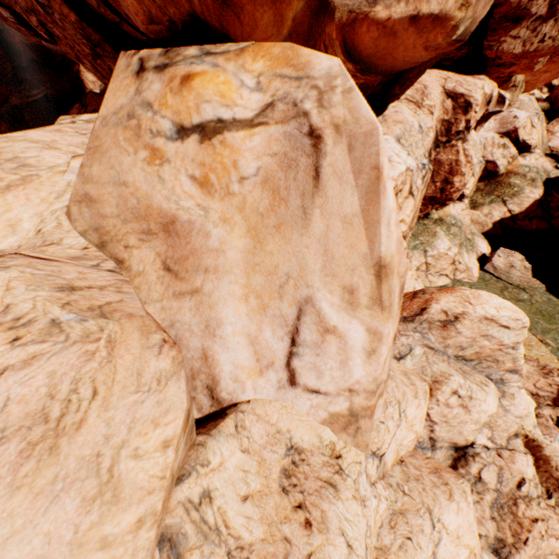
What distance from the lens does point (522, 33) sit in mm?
17375

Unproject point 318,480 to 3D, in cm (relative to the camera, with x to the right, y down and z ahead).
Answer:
(43, 222, 308)

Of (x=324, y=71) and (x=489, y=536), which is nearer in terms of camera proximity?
(x=324, y=71)

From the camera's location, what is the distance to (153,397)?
2.43 meters

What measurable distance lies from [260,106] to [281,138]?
2.20 ft

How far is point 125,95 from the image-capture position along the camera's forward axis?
458 centimetres

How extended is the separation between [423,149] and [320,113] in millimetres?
10952

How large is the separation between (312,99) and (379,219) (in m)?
1.80

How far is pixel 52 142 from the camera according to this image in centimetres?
656

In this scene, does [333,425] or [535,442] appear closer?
[333,425]

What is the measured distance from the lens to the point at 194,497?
2748 mm

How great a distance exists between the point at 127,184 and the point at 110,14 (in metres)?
9.82

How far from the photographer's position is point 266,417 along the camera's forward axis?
348cm

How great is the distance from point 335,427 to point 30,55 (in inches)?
1859

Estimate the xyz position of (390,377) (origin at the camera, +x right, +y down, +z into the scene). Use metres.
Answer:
(1.73, 1.53, 4.35)

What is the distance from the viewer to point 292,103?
3670 mm

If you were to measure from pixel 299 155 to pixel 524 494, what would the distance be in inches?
428

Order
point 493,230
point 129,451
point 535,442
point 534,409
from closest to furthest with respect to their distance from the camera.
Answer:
point 129,451
point 535,442
point 534,409
point 493,230

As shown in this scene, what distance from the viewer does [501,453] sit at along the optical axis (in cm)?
831

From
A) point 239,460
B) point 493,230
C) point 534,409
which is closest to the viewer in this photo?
point 239,460

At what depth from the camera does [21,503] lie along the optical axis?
1.82 metres

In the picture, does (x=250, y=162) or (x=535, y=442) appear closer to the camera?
(x=250, y=162)

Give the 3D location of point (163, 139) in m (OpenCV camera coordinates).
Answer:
(-1.71, -2.07, 4.12)
